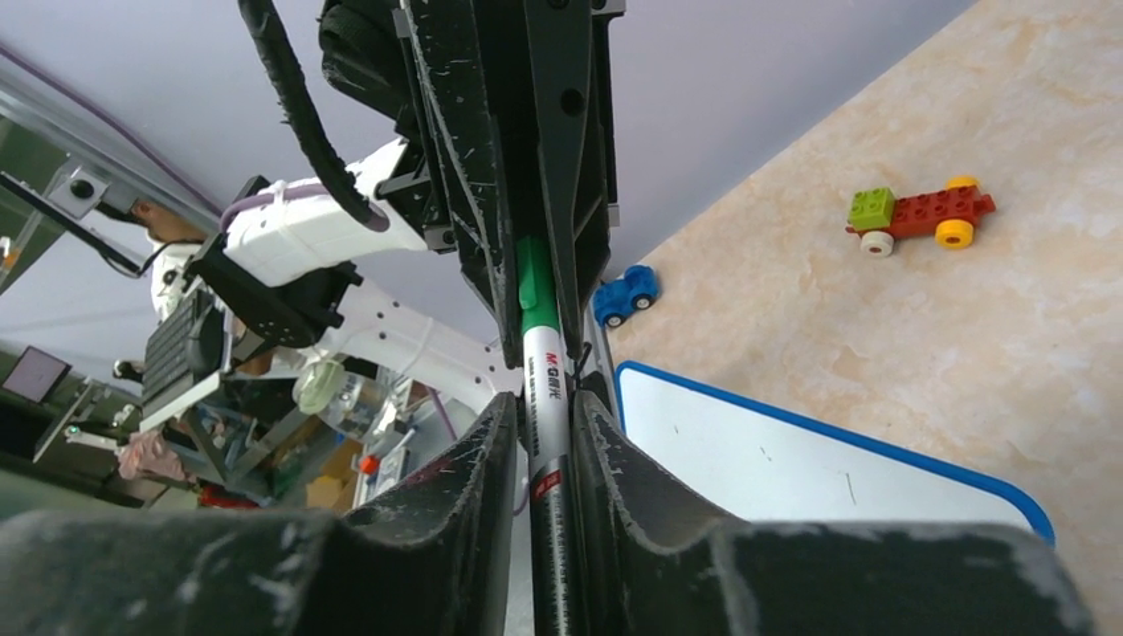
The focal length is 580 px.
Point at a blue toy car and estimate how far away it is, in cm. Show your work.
Position in the image: (625, 297)
Edge pixels: (594, 314), (654, 278)
Apparent size = √((654 - 594)² + (314 - 278)²) = 70 px
Actual size ≈ 9.3 cm
Depth = focal length · actual size / apparent size = 580 · 9.3 / 70 = 77.1 cm
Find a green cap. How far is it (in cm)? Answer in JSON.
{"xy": [535, 277], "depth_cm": 16.7}
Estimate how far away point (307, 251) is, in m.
0.420
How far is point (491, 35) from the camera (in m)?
0.186
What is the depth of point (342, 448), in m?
2.970
